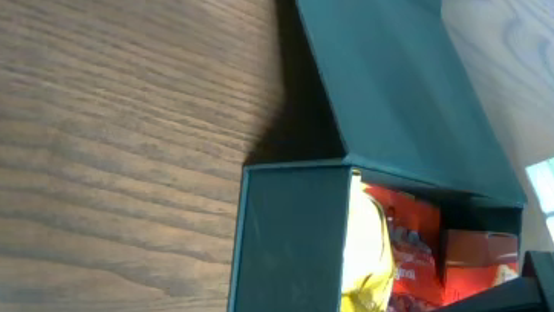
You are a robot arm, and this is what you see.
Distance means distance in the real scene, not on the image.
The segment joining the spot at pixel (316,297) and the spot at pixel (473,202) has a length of 162 millimeters.
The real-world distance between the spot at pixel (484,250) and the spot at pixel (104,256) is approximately 234 millimeters.
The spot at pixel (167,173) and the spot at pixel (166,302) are 70 millimeters apart.
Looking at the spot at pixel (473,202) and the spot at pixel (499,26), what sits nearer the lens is the spot at pixel (473,202).
